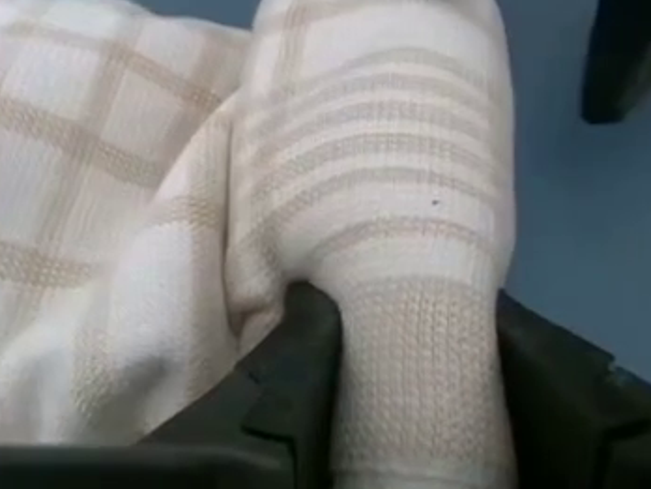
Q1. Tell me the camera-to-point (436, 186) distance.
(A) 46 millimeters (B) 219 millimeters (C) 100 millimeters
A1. C

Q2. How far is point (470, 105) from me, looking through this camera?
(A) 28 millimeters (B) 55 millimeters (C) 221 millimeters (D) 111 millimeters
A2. D

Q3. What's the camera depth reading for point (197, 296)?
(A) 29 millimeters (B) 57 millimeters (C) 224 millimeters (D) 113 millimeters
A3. D

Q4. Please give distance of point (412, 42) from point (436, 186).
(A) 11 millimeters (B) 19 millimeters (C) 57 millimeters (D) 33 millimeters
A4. D

